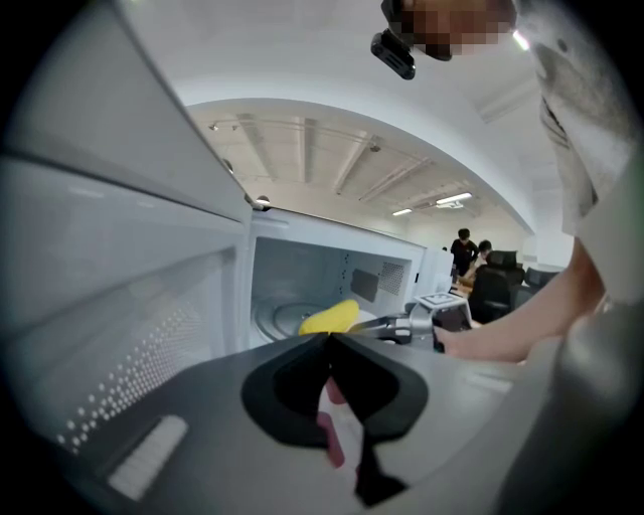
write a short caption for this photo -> a gripper reaches toward a yellow object inside an open white microwave.
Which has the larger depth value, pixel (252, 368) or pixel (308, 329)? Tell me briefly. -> Farther: pixel (308, 329)
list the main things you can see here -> open microwave, yellow object, black gripper jaws, person's arm, people, office chairs, ceiling lights
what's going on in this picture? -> a wide-angle view past black gripper jaws shows an open microwave with a yellow object in it, someone's arm holding a device on the right, and people and office chairs in the background.
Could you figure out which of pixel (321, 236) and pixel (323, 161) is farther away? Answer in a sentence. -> Pixel (323, 161) is more distant.
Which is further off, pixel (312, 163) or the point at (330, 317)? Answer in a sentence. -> Pixel (312, 163) lies farther out.
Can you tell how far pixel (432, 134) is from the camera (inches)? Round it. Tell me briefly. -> Maybe 42 inches.
